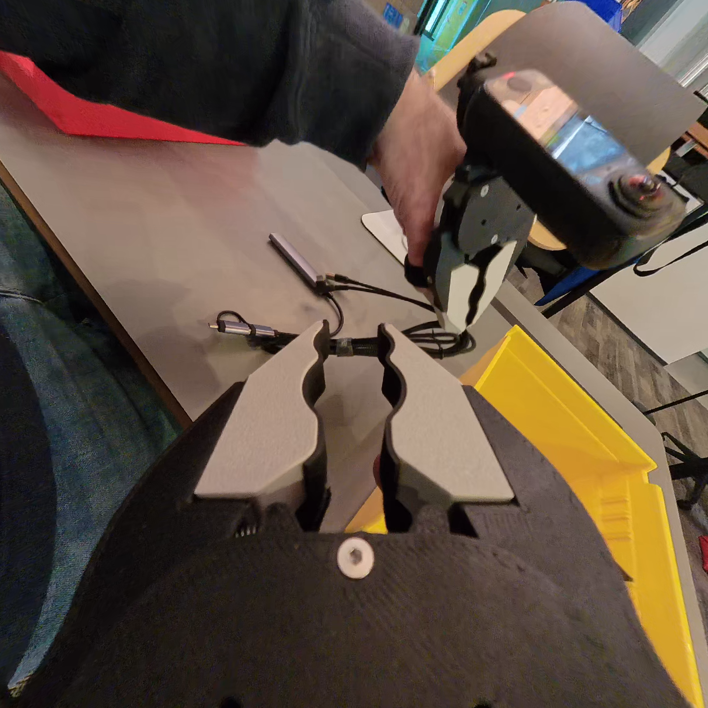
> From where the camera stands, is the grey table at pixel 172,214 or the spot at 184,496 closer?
the spot at 184,496
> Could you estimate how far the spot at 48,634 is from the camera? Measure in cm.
18.9 cm
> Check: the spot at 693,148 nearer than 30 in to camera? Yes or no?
no
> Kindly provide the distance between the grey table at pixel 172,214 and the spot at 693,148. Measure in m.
1.931 m
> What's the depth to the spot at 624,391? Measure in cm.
269.4 cm
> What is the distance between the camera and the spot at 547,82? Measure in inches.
5.9 in
